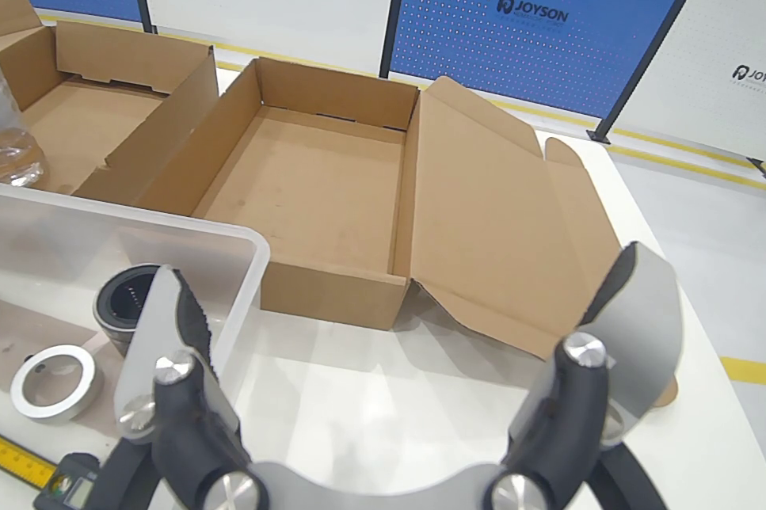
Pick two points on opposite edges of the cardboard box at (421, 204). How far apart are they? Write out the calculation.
Physical size ~ 52.8 cm
Opposite edges: (116, 152), (616, 238)
Size in pixels = sqrt((616 - 116)**2 + (238 - 152)**2) = 507 px
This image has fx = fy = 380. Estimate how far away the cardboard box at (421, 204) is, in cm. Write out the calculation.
Depth = focal length * physical size / size in pixels = 380 * 52.8 / 507 = 39.6 cm
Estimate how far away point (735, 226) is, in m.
1.947
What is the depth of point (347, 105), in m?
0.502
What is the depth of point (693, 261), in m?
1.689
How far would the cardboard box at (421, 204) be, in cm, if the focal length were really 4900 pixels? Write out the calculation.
Depth = focal length * physical size / size in pixels = 4900 * 52.8 / 507 = 510.3 cm
